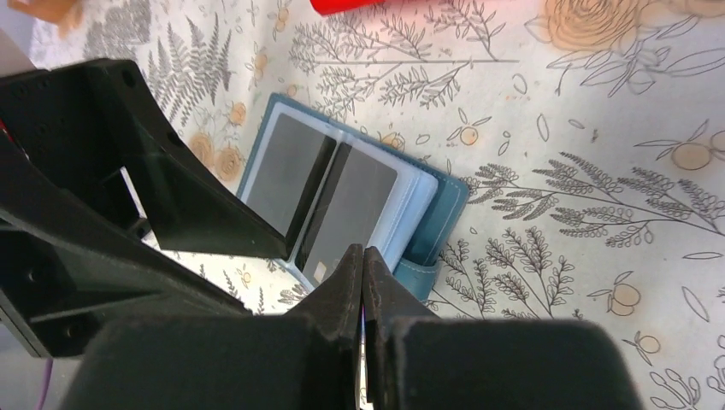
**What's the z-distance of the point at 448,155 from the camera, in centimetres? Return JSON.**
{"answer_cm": 19.5}

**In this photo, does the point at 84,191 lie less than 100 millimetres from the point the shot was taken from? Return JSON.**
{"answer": false}

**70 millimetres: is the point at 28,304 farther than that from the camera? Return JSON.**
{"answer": true}

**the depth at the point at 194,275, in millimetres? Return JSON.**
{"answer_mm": 148}

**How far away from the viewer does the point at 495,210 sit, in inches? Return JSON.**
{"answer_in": 7.1}

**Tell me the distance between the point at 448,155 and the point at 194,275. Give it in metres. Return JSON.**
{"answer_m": 0.134}

